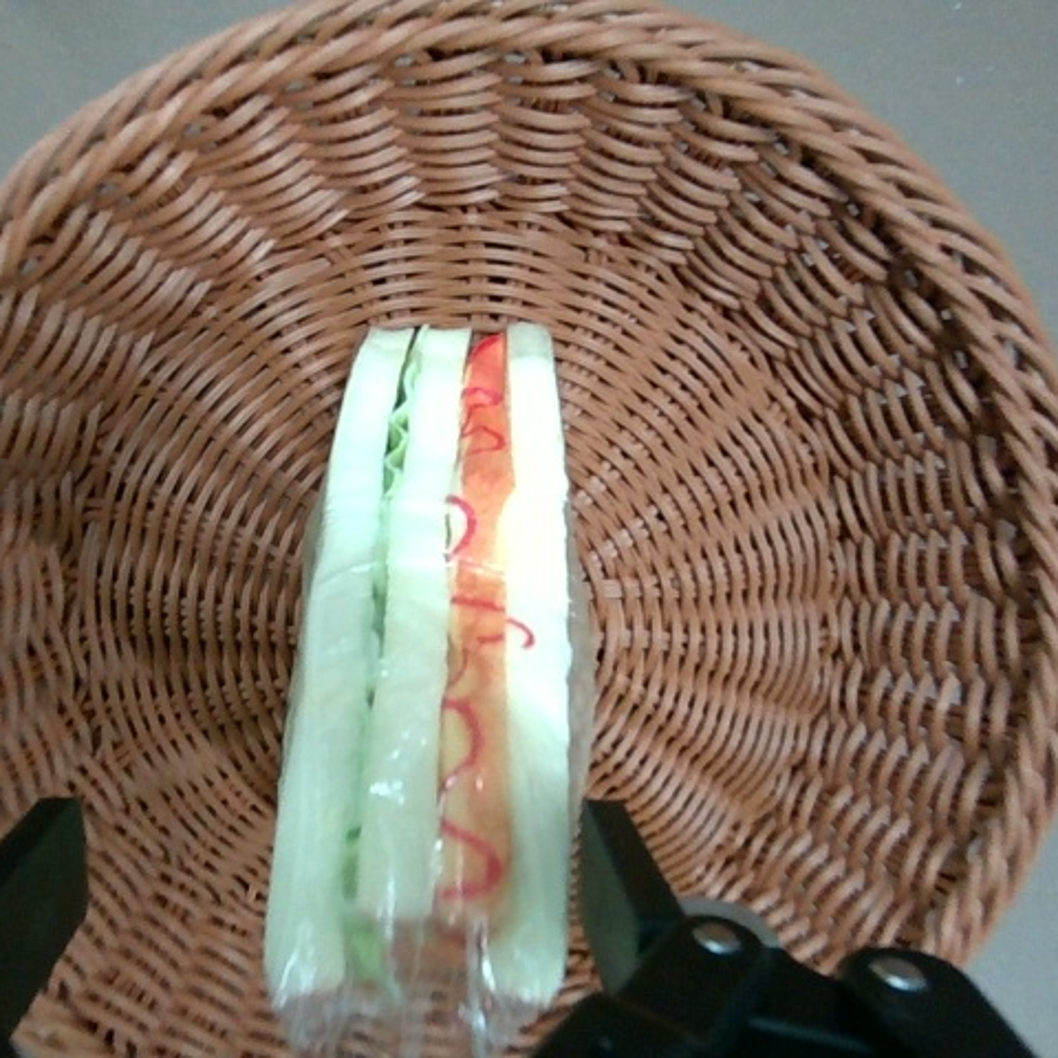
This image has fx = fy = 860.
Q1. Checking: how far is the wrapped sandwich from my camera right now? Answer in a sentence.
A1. The wrapped sandwich sits about 5.5 inches away.

